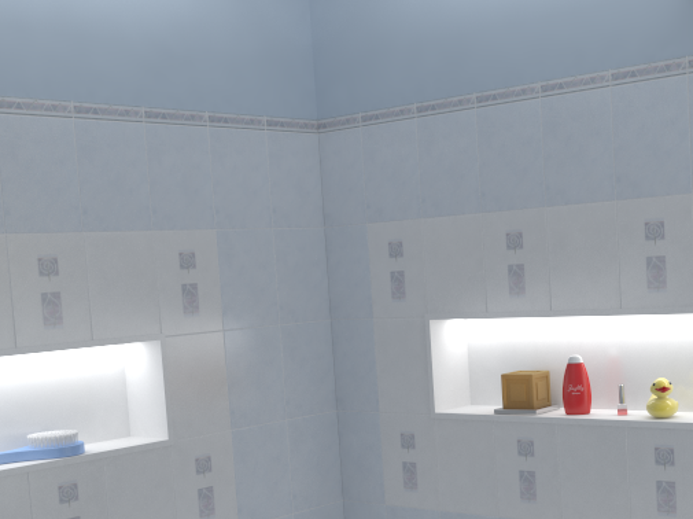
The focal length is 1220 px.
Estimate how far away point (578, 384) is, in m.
3.85
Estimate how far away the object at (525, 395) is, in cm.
402.0
